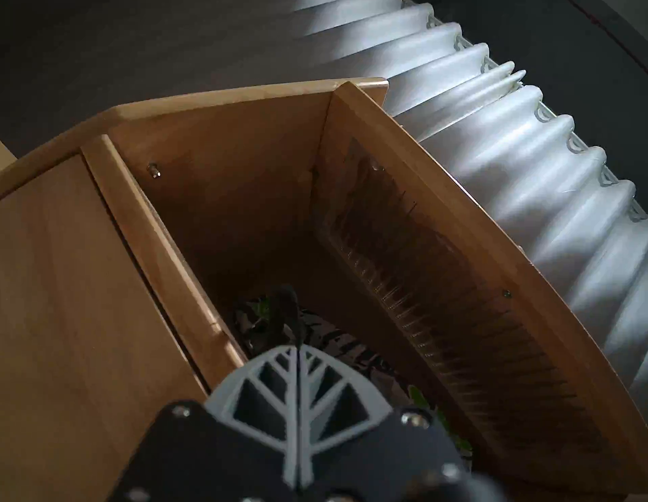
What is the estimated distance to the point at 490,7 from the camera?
314.1 cm

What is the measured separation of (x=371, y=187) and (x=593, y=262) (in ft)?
4.78

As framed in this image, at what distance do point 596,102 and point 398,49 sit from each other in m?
2.75

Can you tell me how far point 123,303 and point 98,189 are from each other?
5.7 centimetres

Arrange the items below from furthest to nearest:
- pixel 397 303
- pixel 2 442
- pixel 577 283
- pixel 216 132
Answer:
1. pixel 577 283
2. pixel 397 303
3. pixel 216 132
4. pixel 2 442

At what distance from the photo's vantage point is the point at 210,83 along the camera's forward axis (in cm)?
130.8

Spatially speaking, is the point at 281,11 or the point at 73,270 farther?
the point at 281,11

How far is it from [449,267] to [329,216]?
0.491 feet

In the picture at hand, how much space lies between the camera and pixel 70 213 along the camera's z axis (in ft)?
0.43

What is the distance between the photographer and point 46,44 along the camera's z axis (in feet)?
4.55

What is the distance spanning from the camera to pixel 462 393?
0.33 m

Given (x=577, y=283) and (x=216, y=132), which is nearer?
(x=216, y=132)

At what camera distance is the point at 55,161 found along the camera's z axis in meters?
0.14

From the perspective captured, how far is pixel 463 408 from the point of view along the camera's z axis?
0.33m

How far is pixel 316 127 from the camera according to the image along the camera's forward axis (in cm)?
27.0

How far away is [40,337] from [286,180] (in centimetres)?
22.9

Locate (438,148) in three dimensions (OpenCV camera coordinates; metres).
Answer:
(0.476, -0.421, 1.360)

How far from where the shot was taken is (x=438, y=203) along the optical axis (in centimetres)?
22.0

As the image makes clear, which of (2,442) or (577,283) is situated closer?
(2,442)

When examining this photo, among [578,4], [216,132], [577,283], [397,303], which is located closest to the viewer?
[216,132]

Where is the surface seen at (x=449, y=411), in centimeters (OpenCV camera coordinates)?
(13.6, 17.2, 34.4)

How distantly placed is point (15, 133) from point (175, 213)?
5.160ft

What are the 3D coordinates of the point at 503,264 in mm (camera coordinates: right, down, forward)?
(111, 8, 203)
